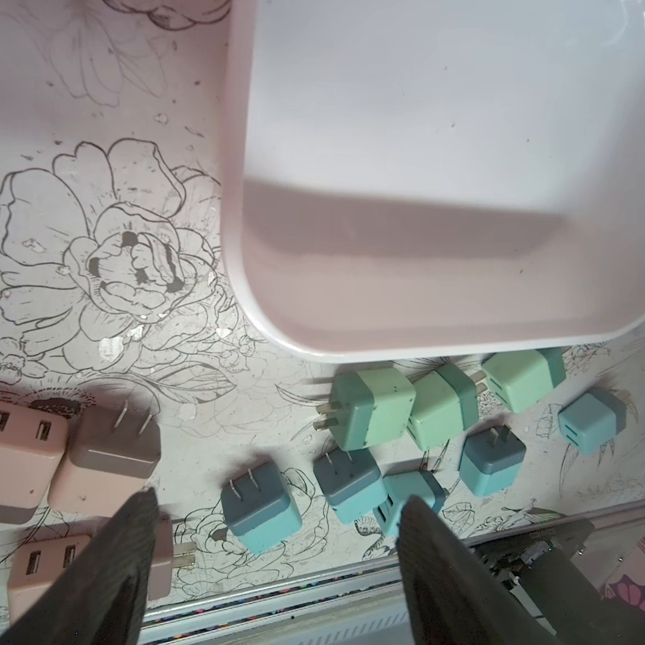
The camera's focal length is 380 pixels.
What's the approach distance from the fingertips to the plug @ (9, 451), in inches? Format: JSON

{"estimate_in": 2.2}

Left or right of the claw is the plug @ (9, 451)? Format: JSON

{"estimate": "left"}

